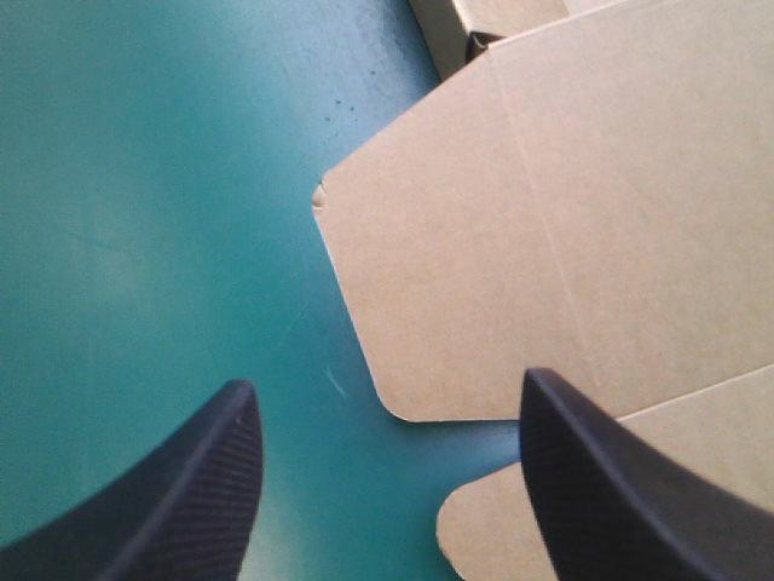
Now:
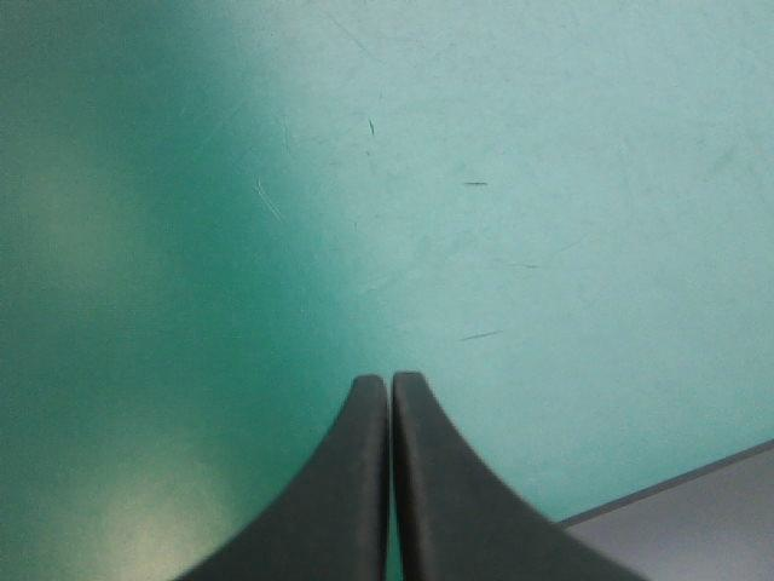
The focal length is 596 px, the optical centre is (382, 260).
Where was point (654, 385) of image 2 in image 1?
hidden
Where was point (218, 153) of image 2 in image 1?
[293, 347]
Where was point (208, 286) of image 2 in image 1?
[296, 458]
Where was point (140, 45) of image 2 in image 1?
[228, 260]
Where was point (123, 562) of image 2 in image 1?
out of view
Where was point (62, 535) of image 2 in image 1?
out of view
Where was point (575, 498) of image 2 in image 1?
out of view
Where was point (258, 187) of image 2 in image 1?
[325, 374]
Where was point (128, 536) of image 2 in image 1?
out of view
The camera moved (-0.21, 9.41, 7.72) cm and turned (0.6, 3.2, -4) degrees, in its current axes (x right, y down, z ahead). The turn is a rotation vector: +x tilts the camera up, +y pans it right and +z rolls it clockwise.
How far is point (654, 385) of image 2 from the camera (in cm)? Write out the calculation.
In image 1: hidden, so can't triangulate
Depth: about 22.1 cm
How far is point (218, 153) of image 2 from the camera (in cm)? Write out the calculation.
In image 1: (293, 347)
Lens distortion: small
Without the rotation = (293, 347) rotated by (-0.6, -3.2, 4) degrees = (252, 347)
Shift in y = 347 - 153 = 194 px
Pixels from centre = 347 - 260 = 87 px
Depth = (focal length * move down - pixels from centre * move ahead) / shift = (596 * 9.41 - 87 * 7.72) / 194 = (5608.36 - 671.64) / 194 = 4936.72 / 194 = 25.4 cm
